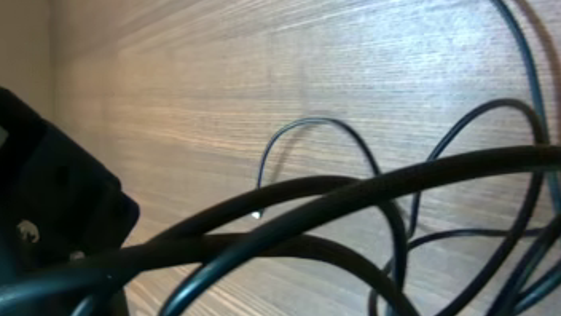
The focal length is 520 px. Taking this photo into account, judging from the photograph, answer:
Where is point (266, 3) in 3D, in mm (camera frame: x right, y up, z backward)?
(-12, 119, -404)

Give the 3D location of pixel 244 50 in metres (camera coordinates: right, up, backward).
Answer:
(-0.031, 0.089, -0.431)

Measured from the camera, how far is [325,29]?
0.358 meters

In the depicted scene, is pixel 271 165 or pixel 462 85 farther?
pixel 271 165

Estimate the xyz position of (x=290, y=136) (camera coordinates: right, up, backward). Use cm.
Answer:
(0.7, 1.6, -39.6)

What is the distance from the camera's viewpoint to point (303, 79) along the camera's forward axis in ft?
1.249

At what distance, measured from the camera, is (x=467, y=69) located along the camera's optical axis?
0.928 feet

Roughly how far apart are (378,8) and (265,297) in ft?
0.817

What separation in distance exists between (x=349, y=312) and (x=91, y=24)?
55.4cm

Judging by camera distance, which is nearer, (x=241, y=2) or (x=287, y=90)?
(x=287, y=90)

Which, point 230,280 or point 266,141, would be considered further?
point 230,280

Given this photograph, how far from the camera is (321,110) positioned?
369mm

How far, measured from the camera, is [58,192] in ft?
0.527

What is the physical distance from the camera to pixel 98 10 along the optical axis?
0.688m

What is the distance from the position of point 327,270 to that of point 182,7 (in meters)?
0.294

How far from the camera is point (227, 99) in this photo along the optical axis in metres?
0.459

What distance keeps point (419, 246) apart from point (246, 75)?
0.666ft

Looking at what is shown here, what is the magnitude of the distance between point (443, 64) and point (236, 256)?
0.237 meters

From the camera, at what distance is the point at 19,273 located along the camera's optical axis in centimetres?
11.2

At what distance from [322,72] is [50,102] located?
68.6cm

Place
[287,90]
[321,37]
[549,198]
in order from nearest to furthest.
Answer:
[549,198] → [321,37] → [287,90]

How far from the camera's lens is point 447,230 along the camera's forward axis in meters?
0.299

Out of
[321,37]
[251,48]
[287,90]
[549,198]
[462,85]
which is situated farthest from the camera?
[251,48]
